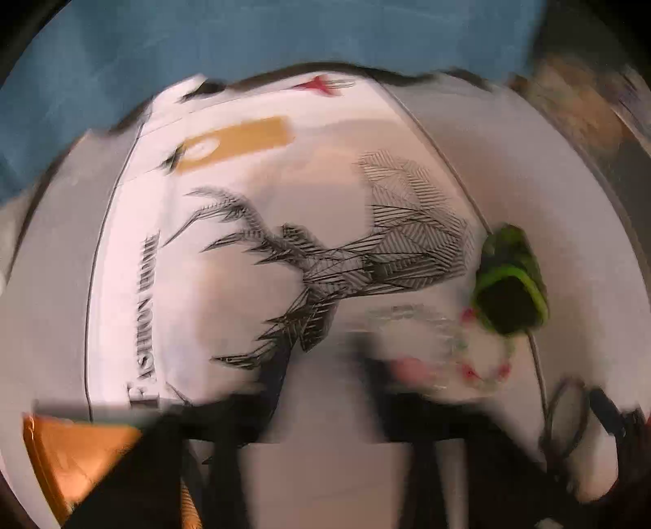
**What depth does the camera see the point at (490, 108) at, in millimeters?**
247 mm

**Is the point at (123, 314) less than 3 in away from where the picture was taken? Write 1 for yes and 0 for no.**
0

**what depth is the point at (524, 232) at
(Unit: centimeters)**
15.9 cm

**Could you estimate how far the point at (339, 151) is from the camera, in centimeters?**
18.9 cm

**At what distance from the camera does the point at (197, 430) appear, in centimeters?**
6.3 cm

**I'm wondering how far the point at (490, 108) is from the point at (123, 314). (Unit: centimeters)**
49.5 cm

